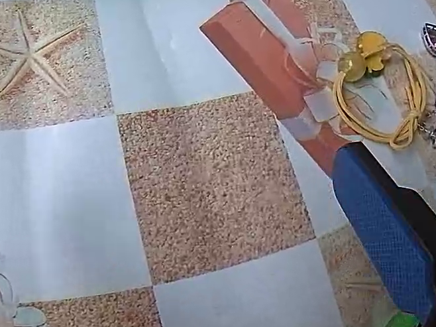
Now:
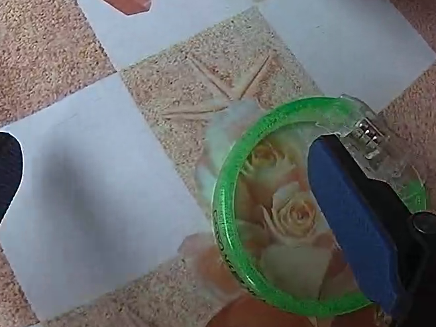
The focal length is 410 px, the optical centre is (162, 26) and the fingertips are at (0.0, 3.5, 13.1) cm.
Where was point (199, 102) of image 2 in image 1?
[375, 275]
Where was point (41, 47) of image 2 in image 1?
[249, 198]
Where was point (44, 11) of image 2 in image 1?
[255, 158]
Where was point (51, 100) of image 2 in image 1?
[252, 255]
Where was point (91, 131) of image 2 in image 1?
[285, 291]
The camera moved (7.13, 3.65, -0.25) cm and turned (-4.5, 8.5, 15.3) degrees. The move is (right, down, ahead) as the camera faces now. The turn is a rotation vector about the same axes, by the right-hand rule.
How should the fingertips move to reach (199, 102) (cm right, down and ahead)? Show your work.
Same point in image 1: (375, 275)
Lens distortion: too large to triangulate
Estimated depth ≈ 14.2 cm
Right of the camera = (x - centre x) · depth / focal length = (199 - 162) · 14.2 / 410 = 1.3 cm
Down from the camera = (y - centre y) · depth / focal length = (102 - 26) · 14.2 / 410 = 2.6 cm
Offset = (right, down, depth) - fingertips = (1.3, 2.6, 14.2) - (0.0, 3.5, 13.1) = (1.3, -0.9, 1.1) cm
Is that point where the fingertips would close? maybe
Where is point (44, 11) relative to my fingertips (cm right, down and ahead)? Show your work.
Same point in image 1: (255, 158)
Lens distortion: large, but it mostly cancels out here
With the camera's turn undone = (255, 158) rotated by (4.5, -8.5, -15.3) degrees = (218, 101)
Disparity in x = 218 - 44 = 174 px
Pixels from centre = 218 - 162 = 56 px
Depth = (focal length · move right - pixels from centre · move ahead) / disparity = (410 · 7.13 - 56 · (-0.25)) / 174 = (2923.3 - (-14)) / 174 = 2937.3 / 174 = 16.9 cm
Right of the camera ≈ -5.0 cm
Down from the camera ≈ -0.6 cm
Offset = (right, down, depth) - fingertips = (-5.0, -0.6, 16.9) - (0.0, 3.5, 13.1) = (-5.0, -4.1, 3.8) cm
Is that point where the fingertips would close? no
